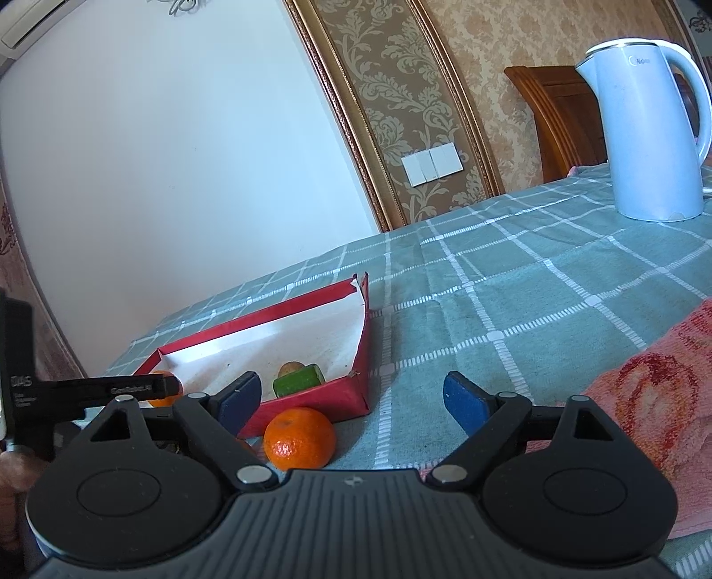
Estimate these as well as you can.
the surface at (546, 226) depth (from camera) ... 39.3 cm
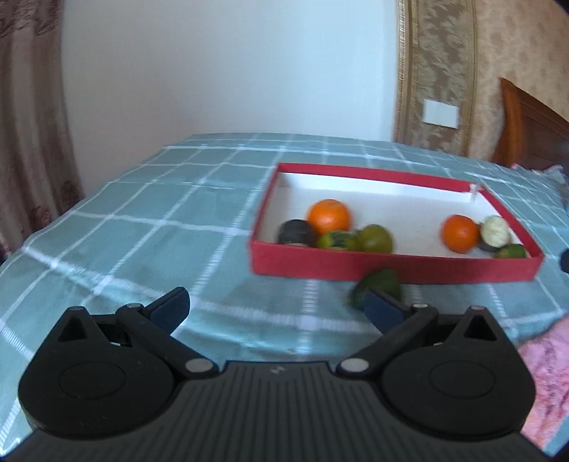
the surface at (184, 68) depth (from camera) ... 72.7 cm
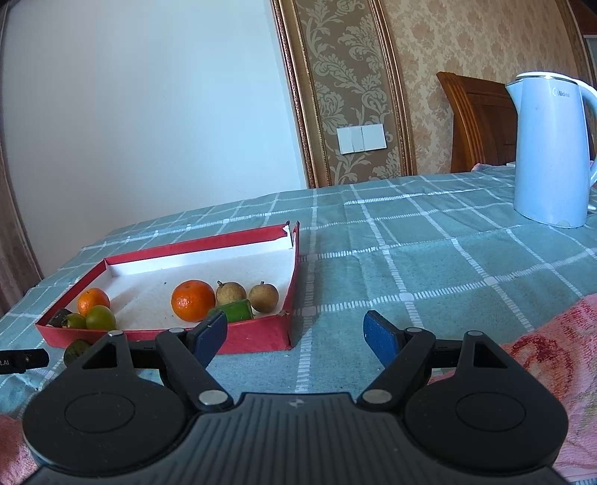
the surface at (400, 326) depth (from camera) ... 19.9 cm
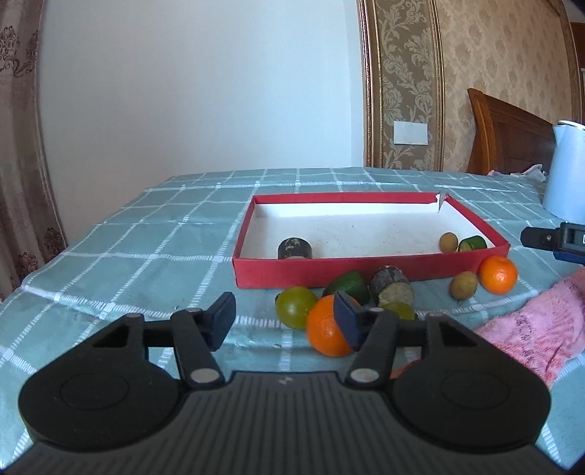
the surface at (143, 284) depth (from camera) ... 26.3 cm
